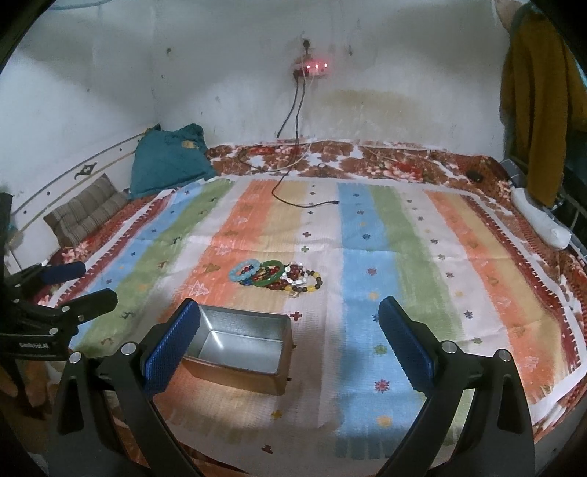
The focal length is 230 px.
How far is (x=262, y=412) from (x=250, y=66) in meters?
1.289

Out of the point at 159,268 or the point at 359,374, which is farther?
the point at 159,268

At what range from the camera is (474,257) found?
43.0cm

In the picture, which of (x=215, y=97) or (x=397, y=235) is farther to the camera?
(x=215, y=97)

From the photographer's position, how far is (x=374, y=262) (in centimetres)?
44.3

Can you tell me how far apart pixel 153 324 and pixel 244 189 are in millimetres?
552

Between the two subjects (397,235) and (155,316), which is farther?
(397,235)

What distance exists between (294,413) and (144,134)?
1417 mm

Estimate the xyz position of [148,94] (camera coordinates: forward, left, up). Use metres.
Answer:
(0.960, 0.889, 0.900)

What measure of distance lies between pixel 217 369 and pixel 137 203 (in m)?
0.794

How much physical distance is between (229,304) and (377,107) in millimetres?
1055

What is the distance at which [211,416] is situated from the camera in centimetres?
20.4

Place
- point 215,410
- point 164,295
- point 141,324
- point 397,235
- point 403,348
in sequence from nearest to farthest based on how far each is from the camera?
point 403,348 < point 215,410 < point 141,324 < point 164,295 < point 397,235

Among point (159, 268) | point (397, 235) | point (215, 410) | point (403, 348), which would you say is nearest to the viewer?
point (403, 348)

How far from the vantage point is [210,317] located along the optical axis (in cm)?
30.9

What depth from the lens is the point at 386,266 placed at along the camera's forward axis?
433mm

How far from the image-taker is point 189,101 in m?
1.020

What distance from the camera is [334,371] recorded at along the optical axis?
10.54 inches

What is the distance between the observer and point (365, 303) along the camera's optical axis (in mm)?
365

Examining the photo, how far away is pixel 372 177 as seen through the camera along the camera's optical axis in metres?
0.831

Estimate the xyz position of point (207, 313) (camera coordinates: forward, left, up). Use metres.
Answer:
(0.304, 0.127, -0.109)

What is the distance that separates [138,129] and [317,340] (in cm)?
136.7

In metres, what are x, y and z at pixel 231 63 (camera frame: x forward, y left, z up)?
(0.878, 0.320, 0.917)
